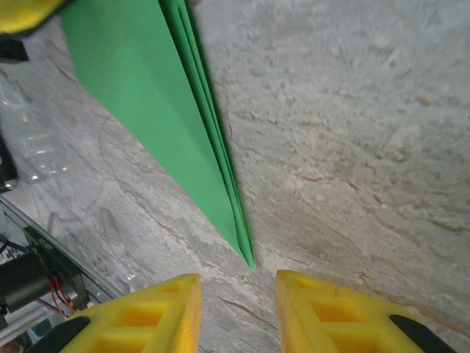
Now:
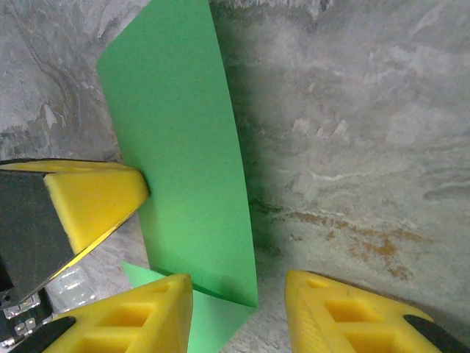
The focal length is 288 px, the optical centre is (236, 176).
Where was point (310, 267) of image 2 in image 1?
moved
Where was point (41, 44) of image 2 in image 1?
out of view
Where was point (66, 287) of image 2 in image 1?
[33, 139]
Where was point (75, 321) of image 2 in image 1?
on the gripper
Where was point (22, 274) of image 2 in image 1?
out of view
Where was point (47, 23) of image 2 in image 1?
out of view
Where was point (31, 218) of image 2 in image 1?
out of view
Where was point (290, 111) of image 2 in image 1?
moved
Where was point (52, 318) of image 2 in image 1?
[16, 181]
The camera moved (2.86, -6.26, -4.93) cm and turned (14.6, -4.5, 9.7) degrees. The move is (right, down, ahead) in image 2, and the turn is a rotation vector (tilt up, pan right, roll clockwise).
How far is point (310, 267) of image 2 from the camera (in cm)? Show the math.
Match in image 1: it moved, so can't triangulate
Depth ≈ 9.3 cm
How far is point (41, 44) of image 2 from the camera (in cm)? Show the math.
Match in image 1: out of view, so can't triangulate
Depth ≈ 19.3 cm
